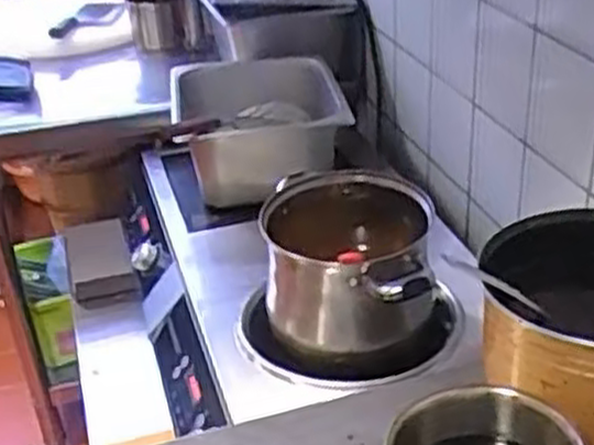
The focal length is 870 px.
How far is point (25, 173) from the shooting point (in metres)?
2.420

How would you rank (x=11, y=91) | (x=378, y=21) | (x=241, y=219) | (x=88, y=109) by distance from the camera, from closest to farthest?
(x=241, y=219) < (x=378, y=21) < (x=11, y=91) < (x=88, y=109)

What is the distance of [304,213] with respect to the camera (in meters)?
1.104

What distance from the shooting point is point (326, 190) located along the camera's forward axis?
1.057m

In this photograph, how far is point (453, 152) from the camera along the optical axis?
4.427ft

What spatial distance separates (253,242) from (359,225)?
24.8 cm

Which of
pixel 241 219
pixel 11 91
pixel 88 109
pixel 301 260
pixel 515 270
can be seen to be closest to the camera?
pixel 515 270

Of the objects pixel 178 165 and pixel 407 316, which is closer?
pixel 407 316

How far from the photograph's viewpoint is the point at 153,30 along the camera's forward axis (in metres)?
1.752

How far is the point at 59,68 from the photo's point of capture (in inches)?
69.46

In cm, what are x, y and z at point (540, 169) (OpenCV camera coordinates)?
(32.1, -7.0, 113.4)

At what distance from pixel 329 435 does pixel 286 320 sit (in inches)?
8.83

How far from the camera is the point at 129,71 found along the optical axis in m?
1.844

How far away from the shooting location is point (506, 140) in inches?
46.28

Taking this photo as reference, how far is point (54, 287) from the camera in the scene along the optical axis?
6.538 feet

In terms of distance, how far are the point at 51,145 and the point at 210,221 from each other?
1.061 feet

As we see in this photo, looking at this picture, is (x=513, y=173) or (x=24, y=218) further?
(x=24, y=218)

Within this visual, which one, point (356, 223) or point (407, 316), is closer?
point (407, 316)

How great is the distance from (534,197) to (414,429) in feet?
1.753

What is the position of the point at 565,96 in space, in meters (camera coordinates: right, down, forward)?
(0.321, -0.151, 1.028)

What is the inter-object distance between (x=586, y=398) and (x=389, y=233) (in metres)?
0.443

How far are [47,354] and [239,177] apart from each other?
81.5 cm

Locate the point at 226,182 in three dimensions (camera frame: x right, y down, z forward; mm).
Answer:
(-109, -61, 1367)
